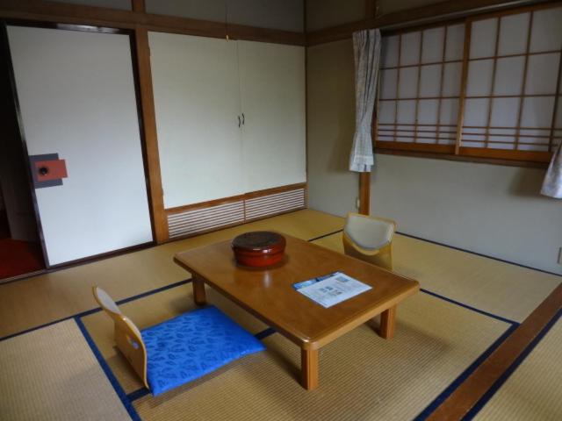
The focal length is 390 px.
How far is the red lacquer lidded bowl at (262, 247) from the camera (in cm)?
224.6
